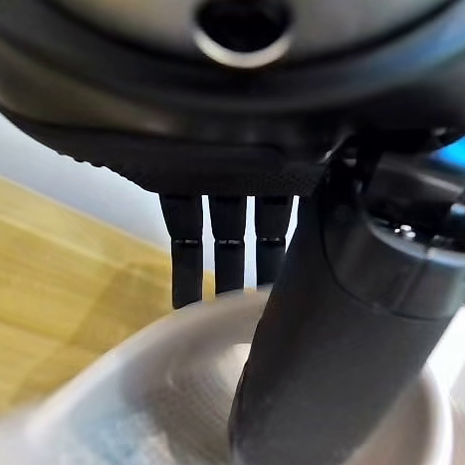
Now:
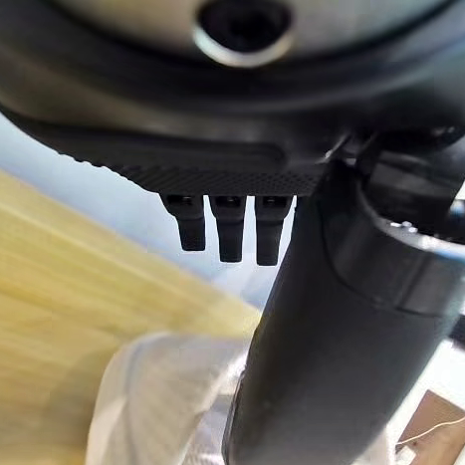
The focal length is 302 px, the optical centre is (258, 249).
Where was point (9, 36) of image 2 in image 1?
on the gripper
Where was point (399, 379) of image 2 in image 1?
on the gripper
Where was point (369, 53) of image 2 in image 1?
on the gripper
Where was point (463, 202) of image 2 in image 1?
on the gripper
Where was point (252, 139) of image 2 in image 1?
on the gripper
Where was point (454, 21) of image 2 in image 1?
on the gripper
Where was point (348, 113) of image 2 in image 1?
on the gripper
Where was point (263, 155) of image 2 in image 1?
on the gripper
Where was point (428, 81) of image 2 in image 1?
on the gripper
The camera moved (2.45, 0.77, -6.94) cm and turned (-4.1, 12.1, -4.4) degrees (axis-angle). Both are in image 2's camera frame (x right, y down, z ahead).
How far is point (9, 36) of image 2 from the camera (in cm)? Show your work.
Match in image 1: it moves with the camera, so can't triangulate
Estimated depth ≈ 4.1 cm
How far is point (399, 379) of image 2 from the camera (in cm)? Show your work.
Match in image 1: it moves with the camera, so can't triangulate
Estimated depth ≈ 5.9 cm
